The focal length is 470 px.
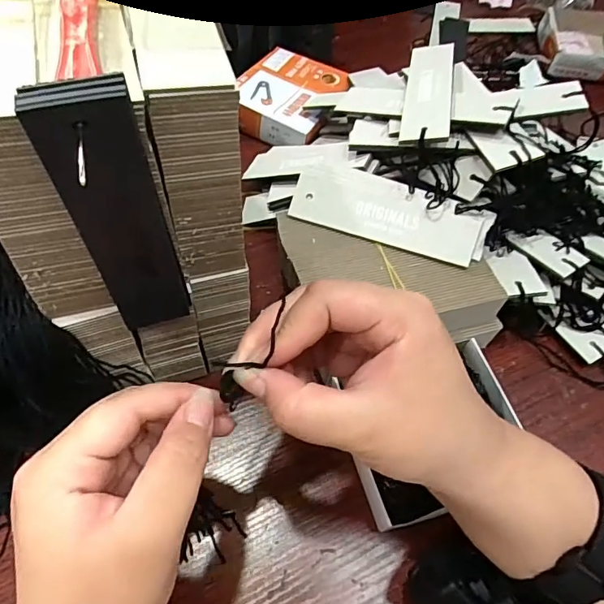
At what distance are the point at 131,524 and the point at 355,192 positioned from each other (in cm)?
24.4

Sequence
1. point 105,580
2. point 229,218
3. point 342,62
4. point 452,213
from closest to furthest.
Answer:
1. point 105,580
2. point 229,218
3. point 452,213
4. point 342,62

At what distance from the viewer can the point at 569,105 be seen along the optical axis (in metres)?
0.32

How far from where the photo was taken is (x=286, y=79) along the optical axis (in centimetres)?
48.3

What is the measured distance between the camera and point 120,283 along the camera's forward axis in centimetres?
21.4

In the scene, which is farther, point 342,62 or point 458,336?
point 342,62

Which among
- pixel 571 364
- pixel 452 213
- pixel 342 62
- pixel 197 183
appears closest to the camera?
pixel 197 183

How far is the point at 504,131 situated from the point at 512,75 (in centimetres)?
29.6

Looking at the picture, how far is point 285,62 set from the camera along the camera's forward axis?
0.50m

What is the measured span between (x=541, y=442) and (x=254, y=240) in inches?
10.48

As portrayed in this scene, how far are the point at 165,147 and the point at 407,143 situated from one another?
7.29 inches

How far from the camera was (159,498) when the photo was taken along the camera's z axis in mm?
164

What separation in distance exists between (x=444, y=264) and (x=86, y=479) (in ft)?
0.80

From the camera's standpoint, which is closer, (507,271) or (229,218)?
(229,218)

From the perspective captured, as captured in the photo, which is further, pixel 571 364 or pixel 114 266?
pixel 571 364

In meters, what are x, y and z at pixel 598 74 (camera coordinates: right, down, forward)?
(0.347, -0.267, 0.553)

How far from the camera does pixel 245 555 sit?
0.910 feet

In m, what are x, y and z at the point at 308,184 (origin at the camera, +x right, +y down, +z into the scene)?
(0.005, -0.082, 0.330)

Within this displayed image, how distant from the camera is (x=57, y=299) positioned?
222 mm

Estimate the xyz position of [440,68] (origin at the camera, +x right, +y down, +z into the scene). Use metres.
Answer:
(0.104, -0.176, 0.356)

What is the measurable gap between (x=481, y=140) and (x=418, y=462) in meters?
0.23

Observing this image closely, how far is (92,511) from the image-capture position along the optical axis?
0.17 metres

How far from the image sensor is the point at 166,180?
0.642 feet
